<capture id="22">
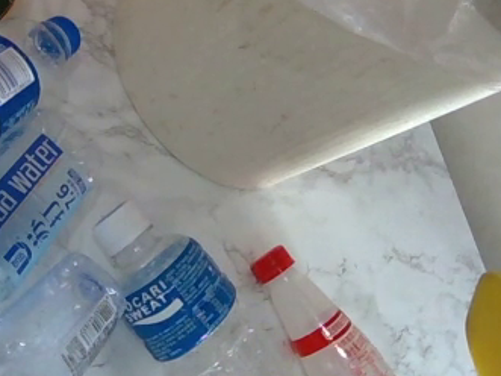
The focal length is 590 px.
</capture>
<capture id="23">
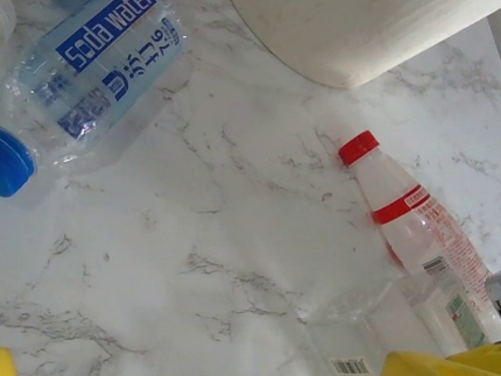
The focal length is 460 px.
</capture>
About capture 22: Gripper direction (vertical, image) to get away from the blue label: up.
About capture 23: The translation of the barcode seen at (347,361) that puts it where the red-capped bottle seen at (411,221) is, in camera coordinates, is 0.069 meters right, 0.099 meters up and 0.050 meters forward.
